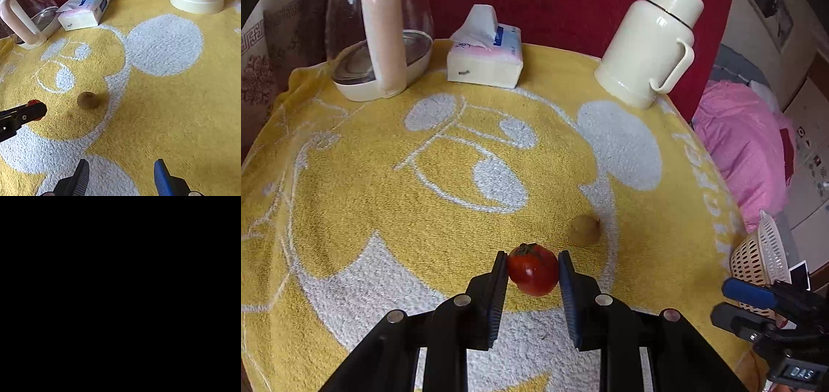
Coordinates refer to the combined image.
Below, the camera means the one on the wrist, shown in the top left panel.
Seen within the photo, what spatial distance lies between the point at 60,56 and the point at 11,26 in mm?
134

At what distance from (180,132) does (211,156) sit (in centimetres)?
4.7

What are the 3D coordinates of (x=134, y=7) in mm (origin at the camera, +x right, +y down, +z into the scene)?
(33, -216, 367)

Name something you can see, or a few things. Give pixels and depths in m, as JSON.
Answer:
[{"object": "kiwi", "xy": [88, 100], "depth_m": 0.231}]

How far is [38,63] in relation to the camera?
0.348m

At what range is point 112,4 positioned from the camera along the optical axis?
398 millimetres

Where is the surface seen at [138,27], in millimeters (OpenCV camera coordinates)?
(35, -139, 315)

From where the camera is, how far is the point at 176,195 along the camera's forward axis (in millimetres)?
77

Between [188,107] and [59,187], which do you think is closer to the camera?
[59,187]

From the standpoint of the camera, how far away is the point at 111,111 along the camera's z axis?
234 millimetres

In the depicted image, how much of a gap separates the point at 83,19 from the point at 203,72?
27.2 cm

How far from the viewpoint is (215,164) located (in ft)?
0.521

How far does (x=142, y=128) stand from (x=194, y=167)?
0.260 ft

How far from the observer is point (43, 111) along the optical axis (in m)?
0.205

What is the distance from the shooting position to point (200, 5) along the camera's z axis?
28.5 centimetres

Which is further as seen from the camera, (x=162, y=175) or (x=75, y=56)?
(x=75, y=56)

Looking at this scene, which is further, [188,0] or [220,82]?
[188,0]

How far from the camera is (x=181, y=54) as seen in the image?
252mm
